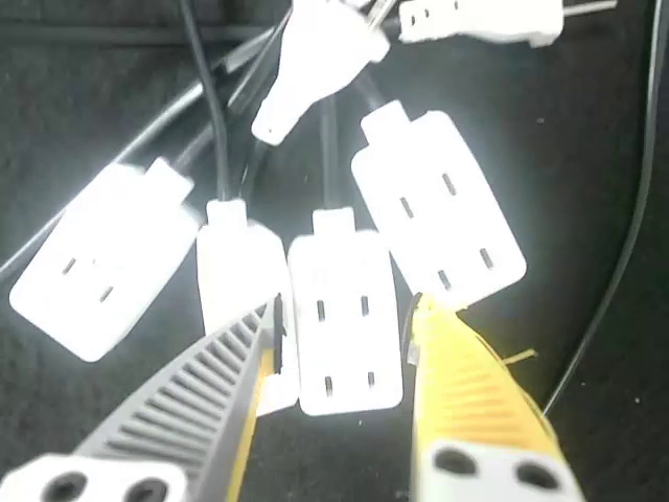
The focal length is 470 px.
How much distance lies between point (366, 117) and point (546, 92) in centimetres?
4.7

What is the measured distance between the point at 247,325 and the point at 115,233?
0.145 ft

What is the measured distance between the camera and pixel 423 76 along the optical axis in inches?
4.86

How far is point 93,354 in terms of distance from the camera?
0.440ft

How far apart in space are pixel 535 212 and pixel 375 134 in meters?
0.05

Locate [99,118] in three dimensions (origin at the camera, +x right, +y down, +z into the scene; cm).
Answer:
(-6.2, -3.5, 13.3)

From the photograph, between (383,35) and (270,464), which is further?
(270,464)

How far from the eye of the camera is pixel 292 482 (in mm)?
152

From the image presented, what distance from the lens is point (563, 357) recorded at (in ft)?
0.45

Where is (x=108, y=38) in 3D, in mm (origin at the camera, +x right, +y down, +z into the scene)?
(-57, -55, 127)

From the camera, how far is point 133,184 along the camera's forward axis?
0.410ft

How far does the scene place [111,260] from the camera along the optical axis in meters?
0.13

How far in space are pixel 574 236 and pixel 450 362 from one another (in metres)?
0.06

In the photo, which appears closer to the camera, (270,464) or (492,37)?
(492,37)

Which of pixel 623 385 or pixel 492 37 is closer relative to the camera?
pixel 492 37

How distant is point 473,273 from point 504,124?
40mm

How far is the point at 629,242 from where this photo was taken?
0.423 feet

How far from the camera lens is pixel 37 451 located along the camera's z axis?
0.15 m

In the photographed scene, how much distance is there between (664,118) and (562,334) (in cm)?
6.2

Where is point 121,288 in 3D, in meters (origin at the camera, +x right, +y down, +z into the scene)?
(-0.054, 0.012, 0.130)

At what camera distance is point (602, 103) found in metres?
0.12
